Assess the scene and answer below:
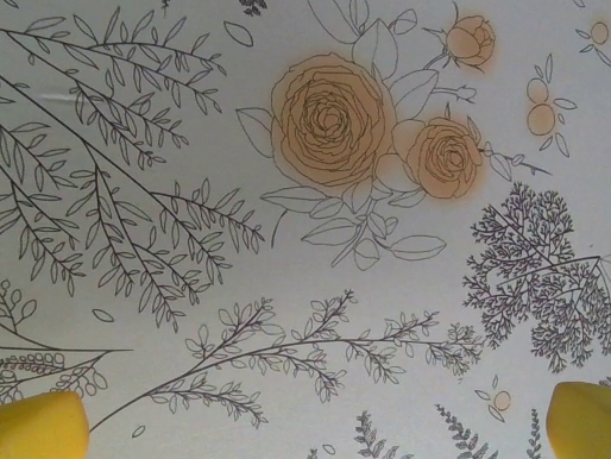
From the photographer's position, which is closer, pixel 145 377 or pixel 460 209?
pixel 145 377

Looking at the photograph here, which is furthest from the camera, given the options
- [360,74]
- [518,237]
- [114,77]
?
[518,237]

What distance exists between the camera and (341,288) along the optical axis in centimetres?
14.3

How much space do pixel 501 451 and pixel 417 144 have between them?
11.6 centimetres

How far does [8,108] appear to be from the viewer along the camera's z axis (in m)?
0.112

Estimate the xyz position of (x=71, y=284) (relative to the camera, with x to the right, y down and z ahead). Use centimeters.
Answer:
(-6.0, 1.4, 11.9)

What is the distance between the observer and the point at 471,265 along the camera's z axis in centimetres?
15.8

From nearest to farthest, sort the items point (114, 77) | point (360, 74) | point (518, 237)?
1. point (114, 77)
2. point (360, 74)
3. point (518, 237)

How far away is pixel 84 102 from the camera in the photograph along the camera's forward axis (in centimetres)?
11.8

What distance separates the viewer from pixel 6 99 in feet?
0.367

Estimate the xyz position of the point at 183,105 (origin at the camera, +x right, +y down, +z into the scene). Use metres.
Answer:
(-0.033, -0.033, 0.125)

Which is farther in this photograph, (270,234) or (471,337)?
(471,337)

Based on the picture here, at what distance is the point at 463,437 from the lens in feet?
0.529

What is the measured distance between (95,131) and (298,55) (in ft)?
0.197

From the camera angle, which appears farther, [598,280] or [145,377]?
[598,280]

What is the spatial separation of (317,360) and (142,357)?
0.051 m

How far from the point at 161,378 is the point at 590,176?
167 mm

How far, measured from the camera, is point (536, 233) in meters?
0.167

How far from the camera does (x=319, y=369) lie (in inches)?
5.59

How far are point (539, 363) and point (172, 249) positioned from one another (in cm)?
13.9

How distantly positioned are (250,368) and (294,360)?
0.044 ft

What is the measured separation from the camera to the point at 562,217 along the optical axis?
171 mm

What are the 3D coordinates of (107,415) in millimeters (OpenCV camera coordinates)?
(-53, 50, 123)
